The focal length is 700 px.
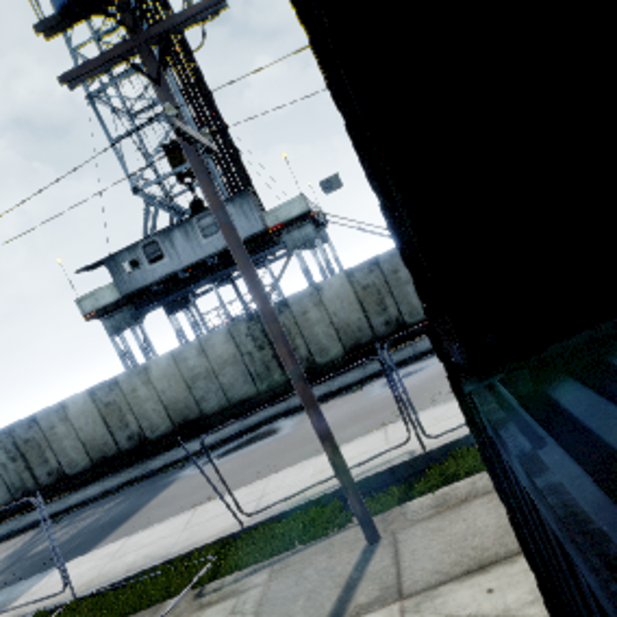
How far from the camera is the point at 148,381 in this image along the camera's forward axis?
26894 millimetres

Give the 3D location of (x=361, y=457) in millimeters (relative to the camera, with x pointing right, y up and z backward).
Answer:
(1104, -3116, -14026)

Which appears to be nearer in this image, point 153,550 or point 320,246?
point 153,550

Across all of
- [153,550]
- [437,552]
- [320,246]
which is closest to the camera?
[437,552]

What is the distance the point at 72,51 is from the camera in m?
33.7

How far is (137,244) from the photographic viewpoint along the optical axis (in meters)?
30.1

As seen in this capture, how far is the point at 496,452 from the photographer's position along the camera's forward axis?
126 inches

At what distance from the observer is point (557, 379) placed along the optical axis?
315 cm

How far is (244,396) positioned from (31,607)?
1325 cm

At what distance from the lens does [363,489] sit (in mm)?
12678

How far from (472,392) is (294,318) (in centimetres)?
2310

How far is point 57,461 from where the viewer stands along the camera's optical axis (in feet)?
90.2

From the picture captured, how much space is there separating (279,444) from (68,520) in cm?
847

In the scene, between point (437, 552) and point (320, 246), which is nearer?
point (437, 552)

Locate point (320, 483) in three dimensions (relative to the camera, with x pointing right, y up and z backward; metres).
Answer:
(0.24, -3.40, -13.03)

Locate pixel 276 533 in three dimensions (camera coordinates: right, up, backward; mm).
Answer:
(-540, -3933, -11699)

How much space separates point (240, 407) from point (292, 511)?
14.0 meters

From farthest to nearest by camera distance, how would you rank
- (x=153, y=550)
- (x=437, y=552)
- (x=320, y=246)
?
(x=320, y=246), (x=153, y=550), (x=437, y=552)

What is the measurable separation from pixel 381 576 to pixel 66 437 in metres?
21.7

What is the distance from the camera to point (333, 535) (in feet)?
34.6

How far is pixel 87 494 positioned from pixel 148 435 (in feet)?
10.7

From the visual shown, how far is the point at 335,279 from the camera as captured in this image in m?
26.0
